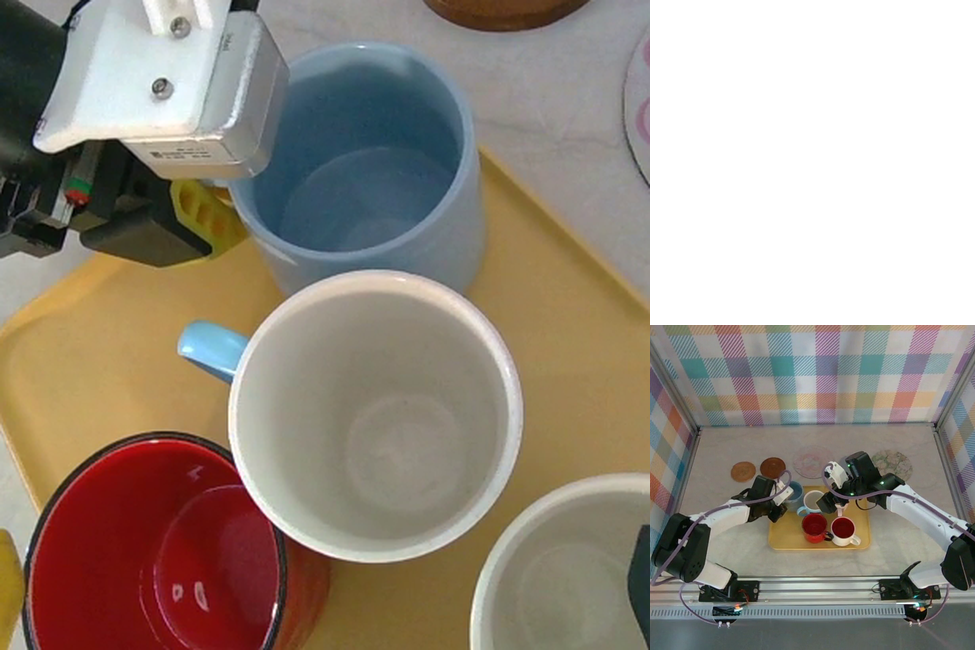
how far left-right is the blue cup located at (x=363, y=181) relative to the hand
2 cm to the right
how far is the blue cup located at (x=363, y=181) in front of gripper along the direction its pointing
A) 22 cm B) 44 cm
A
